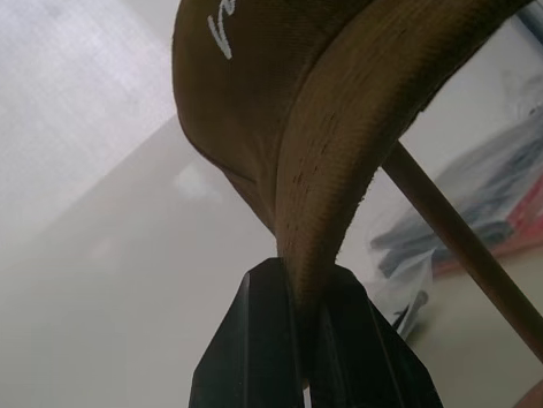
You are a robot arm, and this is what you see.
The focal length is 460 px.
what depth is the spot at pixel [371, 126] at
66 mm
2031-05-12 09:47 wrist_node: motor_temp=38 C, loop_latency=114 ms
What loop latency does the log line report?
114 ms
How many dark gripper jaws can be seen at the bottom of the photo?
There are two dark gripper jaws.
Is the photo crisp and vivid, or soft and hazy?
Soft and hazy
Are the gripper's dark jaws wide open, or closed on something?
Closed on something
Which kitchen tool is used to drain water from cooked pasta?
A colander
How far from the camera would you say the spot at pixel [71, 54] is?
679 mm
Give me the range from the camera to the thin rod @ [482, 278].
140 mm
